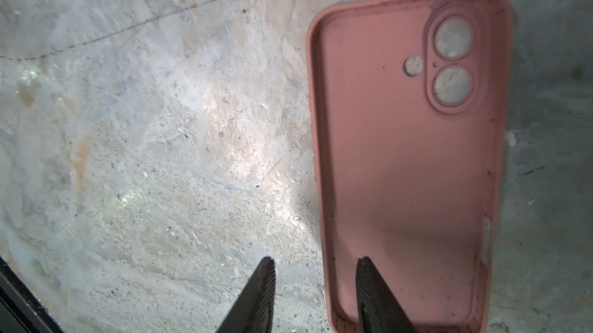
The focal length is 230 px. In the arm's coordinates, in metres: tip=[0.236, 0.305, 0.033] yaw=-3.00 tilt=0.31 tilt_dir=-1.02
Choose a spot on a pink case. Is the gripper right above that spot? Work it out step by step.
Pink case: pixel (407, 166)
Spot straight below the gripper: (317, 235)
Error right in the image ≈ 0.042 m
Error up in the image ≈ 0.034 m
Image right, in the arm's axes = (cos(yaw), sin(yaw)) = (cos(-3.00), sin(-3.00)) = (-0.990, -0.141)
Image up, in the arm's axes = (-sin(yaw), cos(yaw)) = (0.141, -0.990)
Move = error right × image right + error up × image up = 0.042 × (-0.990, -0.141) + 0.034 × (0.141, -0.990) = (-0.037, -0.040) m
Target = tip + move = (0.236, 0.305) + (-0.037, -0.040) = (0.199, 0.265) m
Distance to move = √((-0.037)² + (-0.040)²) = 0.054 m
Lined up (within 0.02 m)? 0.054 ≥ 0.02, so no
